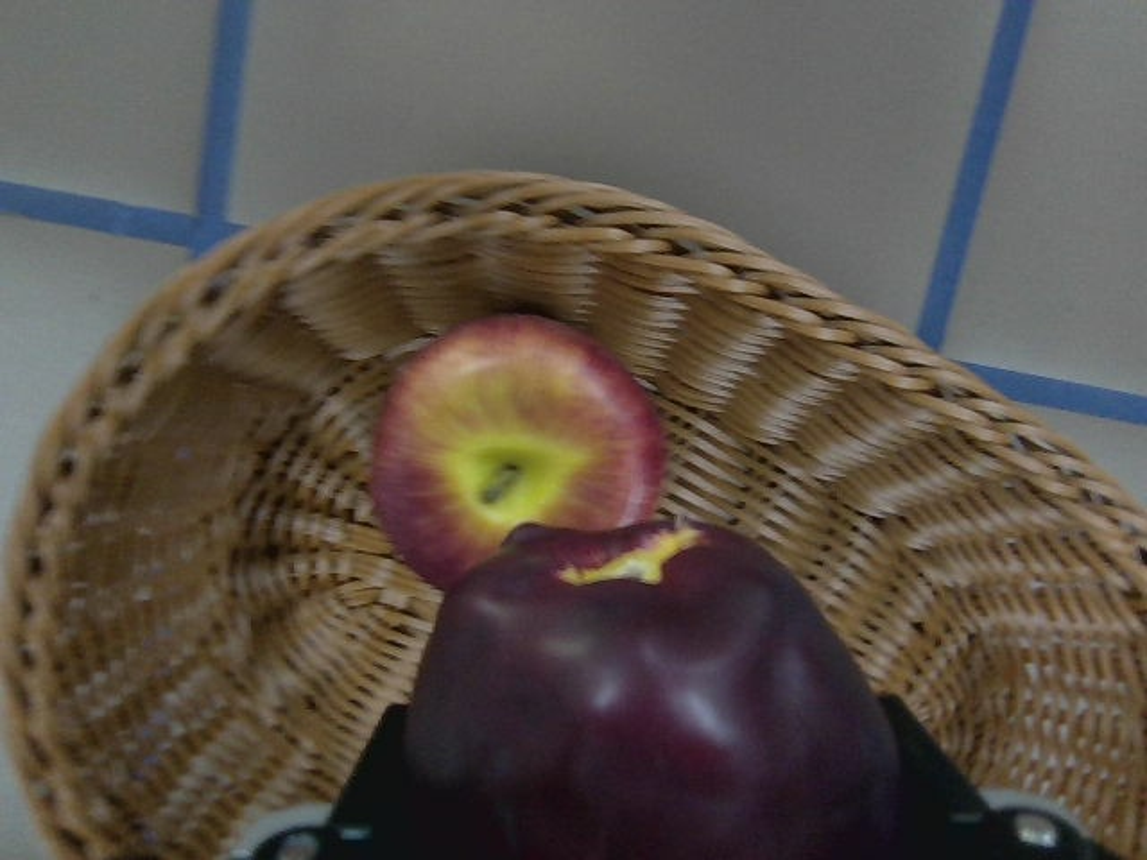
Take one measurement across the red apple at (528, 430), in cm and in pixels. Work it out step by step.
Actual size ≈ 6.9 cm
Edge pixels: (372, 483), (644, 392)
Size in the image = √((644 - 372)² + (483 - 392)²) = 287 px
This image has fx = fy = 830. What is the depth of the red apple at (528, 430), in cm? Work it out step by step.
Distance from the camera = focal length × actual size / size in the image = 830 × 6.9 / 287 = 20.0 cm
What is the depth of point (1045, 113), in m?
0.27
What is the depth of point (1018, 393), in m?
0.28
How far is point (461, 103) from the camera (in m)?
0.26
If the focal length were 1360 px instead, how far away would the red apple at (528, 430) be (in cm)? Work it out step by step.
Distance from the camera = focal length × actual size / size in the image = 1360 × 6.9 / 287 = 32.7 cm
